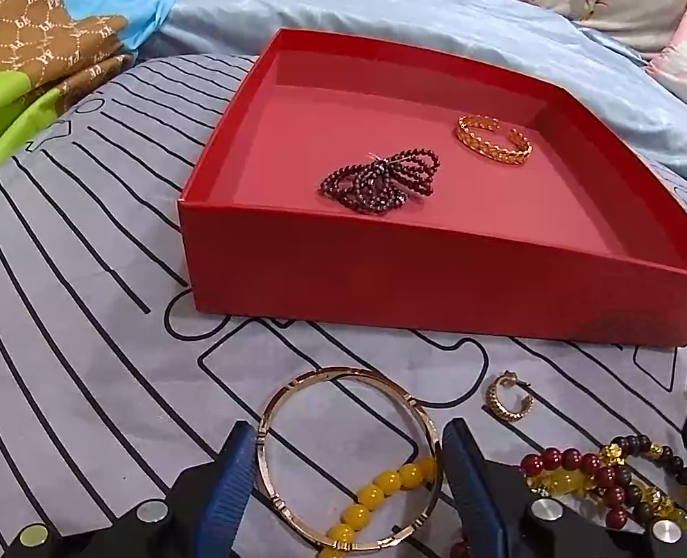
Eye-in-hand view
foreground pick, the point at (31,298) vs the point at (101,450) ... point at (101,450)
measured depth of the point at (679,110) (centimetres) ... 62.5
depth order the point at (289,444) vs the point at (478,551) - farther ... point at (289,444)
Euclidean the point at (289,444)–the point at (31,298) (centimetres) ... 12.2
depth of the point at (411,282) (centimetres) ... 13.6
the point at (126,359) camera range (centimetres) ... 13.2
